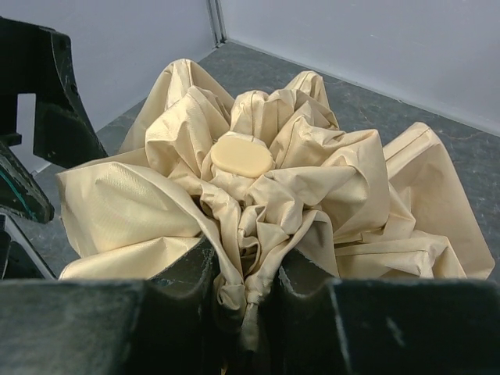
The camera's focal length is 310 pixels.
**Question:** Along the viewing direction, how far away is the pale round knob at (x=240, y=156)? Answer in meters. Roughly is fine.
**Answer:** 0.11 meters

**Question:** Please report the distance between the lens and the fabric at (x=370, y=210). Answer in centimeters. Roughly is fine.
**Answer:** 12 centimeters

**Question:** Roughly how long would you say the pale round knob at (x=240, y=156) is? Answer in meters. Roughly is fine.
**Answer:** 0.02 meters

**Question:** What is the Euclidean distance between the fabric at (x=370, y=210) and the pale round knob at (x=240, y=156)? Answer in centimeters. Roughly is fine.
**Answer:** 6 centimeters

